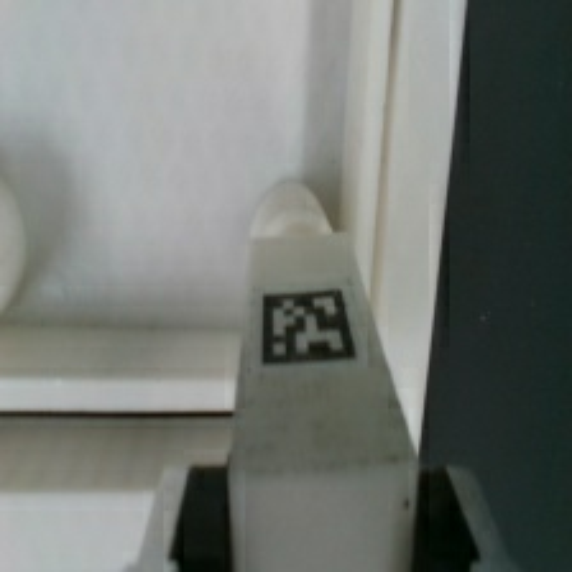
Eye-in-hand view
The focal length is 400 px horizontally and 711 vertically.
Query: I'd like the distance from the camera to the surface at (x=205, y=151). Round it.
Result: 6 inches
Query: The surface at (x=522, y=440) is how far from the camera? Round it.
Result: 8 inches
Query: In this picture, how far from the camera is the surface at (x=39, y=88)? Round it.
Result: 6 inches
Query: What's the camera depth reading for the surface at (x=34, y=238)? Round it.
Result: 6 inches
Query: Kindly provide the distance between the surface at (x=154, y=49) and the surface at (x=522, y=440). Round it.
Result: 8 inches
